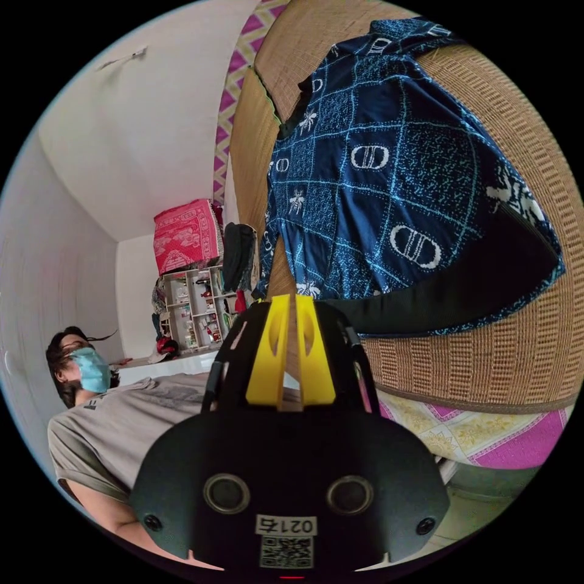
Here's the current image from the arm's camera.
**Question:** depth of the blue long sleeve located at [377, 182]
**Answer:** 0.18 metres.

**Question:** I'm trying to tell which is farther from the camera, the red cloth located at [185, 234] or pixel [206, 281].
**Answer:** Pixel [206, 281].

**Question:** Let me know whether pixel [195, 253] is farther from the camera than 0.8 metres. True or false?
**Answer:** True.

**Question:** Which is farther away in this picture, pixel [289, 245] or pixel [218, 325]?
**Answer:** Pixel [218, 325].

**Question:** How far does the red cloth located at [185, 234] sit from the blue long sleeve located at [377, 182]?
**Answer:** 2.36 metres.

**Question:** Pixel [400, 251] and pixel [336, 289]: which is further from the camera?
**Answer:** Pixel [336, 289].

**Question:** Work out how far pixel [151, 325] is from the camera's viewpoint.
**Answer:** 2.04 metres.

